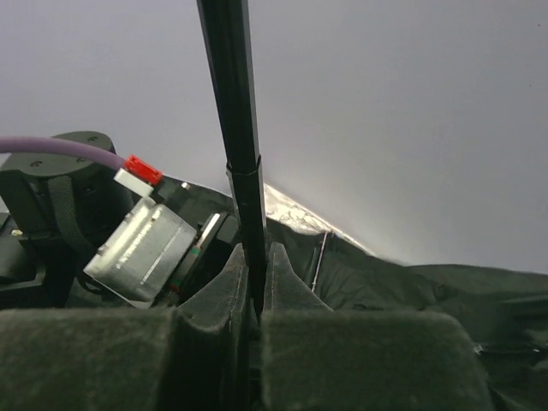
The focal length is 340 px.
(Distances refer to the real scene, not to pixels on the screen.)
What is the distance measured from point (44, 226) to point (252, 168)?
20.9cm

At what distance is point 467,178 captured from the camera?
505mm

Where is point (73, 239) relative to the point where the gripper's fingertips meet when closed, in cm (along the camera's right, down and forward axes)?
(-13.1, 0.2, 7.5)

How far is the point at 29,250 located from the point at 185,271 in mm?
123

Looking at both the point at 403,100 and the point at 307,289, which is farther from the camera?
the point at 403,100

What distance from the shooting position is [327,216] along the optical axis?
821mm

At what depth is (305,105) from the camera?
71.3 cm

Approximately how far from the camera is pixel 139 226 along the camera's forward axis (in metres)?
0.174

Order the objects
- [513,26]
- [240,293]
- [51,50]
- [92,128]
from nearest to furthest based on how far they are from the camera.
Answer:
[240,293], [513,26], [51,50], [92,128]

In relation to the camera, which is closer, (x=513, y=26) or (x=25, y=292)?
(x=25, y=292)

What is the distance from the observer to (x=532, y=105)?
0.402m

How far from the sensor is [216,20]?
6.2cm

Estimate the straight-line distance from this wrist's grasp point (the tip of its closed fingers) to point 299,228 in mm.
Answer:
673

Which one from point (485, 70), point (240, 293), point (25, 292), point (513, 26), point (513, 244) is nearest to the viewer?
point (240, 293)

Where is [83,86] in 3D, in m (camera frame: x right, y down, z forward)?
(-0.361, -0.225, 0.623)

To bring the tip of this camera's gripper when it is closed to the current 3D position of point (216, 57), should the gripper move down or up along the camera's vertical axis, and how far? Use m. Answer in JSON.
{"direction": "up", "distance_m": 0.050}

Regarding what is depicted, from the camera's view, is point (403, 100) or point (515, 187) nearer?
point (515, 187)

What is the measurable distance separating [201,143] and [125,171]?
0.697 metres

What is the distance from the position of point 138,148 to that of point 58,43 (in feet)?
0.793

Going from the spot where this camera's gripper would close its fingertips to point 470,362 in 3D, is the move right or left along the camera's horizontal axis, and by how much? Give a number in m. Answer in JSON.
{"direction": "right", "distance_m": 0.025}

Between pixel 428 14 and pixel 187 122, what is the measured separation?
54.5 centimetres

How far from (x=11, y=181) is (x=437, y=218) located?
1.900 feet

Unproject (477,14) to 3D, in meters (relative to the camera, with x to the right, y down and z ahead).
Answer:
(0.245, -0.236, 0.405)

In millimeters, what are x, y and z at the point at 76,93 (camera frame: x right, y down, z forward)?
(-373, -212, 621)

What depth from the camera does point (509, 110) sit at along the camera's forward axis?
42.2cm

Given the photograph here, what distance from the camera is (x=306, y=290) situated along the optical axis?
0.302 ft

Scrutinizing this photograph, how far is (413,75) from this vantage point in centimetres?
50.1
